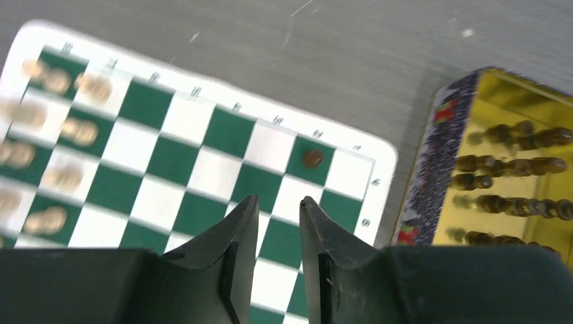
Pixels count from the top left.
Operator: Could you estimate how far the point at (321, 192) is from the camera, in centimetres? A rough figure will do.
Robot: 26
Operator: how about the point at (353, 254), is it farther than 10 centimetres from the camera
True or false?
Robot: False.
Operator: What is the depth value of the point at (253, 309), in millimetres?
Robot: 244
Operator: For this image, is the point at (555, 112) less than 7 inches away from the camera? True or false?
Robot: False.
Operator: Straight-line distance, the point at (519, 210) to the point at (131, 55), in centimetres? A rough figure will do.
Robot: 34
